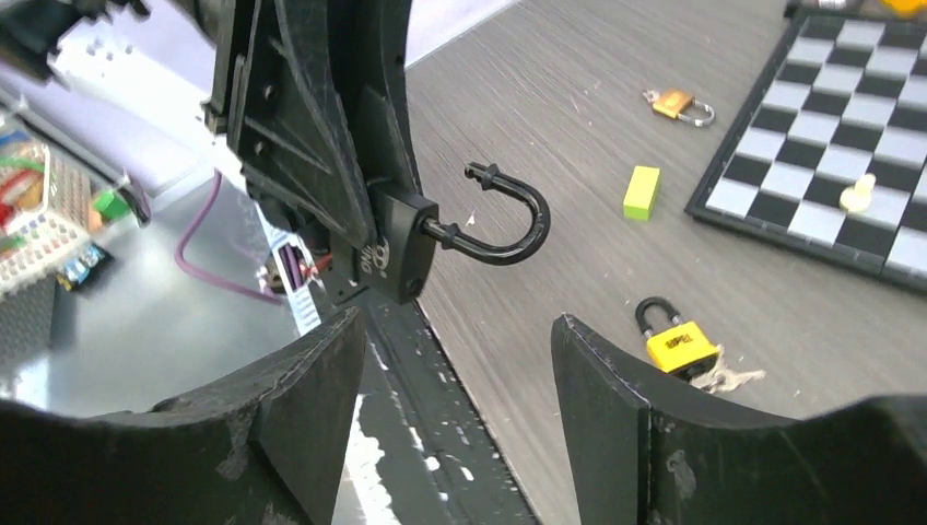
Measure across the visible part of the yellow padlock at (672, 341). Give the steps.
Actual span ≈ 8.0 cm
Edge pixels: (637, 306), (703, 372)
Apparent span = √((703 − 637)² + (372 − 306)²) = 93 px
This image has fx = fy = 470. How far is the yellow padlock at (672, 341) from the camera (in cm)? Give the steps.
Depth = focal length × actual span ÷ apparent span = 470 × 8.0 ÷ 93 = 40.4 cm
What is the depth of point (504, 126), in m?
0.60
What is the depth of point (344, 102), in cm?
23.7
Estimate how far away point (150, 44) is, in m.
0.60
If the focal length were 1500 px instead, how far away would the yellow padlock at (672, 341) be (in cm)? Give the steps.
Depth = focal length × actual span ÷ apparent span = 1500 × 8.0 ÷ 93 = 129.0 cm
